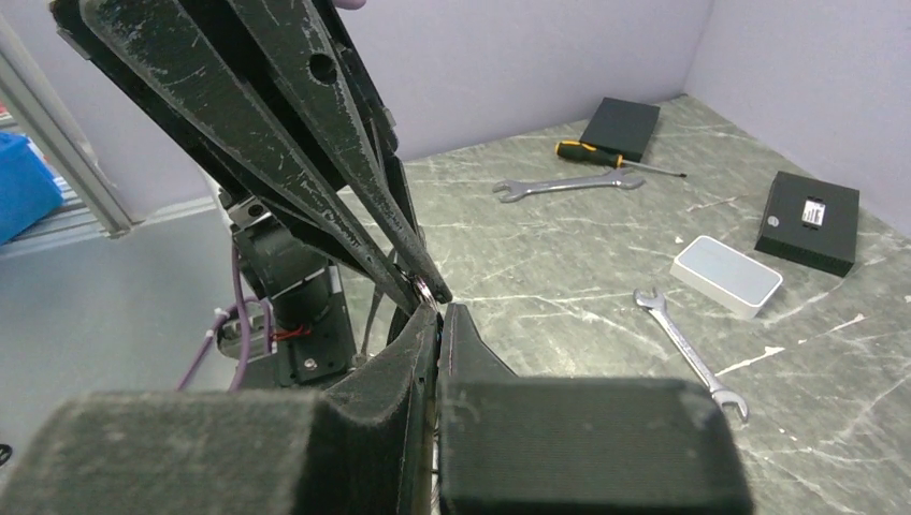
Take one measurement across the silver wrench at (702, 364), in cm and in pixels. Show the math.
Real span ~ 15.8 cm
Opposite edges: (648, 297), (747, 420)
Apparent span = sqrt((747 - 648)**2 + (420 - 297)**2) = 158 px
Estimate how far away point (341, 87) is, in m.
0.141
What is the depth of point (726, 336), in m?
0.506
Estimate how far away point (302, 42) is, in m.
0.135
